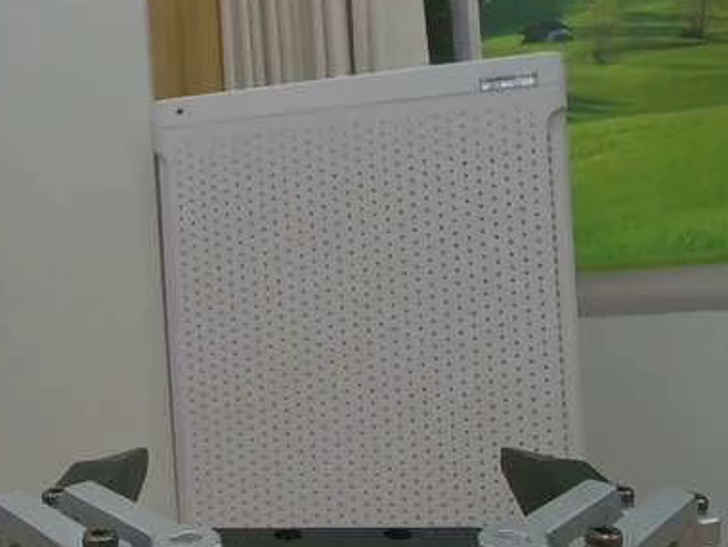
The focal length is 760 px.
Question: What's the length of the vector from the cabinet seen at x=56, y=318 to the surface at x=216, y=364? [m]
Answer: 0.286

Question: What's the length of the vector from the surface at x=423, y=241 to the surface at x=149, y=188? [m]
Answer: 0.405

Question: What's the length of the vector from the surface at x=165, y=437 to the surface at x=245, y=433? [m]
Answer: 0.146

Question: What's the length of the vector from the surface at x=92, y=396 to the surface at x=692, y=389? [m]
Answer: 1.074

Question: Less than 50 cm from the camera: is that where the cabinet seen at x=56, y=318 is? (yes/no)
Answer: No.

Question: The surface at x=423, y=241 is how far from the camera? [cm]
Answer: 97.8

